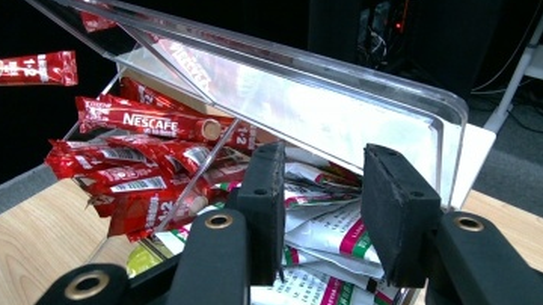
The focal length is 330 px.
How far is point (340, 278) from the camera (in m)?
0.174
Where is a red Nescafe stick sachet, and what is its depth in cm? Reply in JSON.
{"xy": [49, 68], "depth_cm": 24.1}
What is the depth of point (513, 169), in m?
1.428
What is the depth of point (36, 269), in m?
0.403
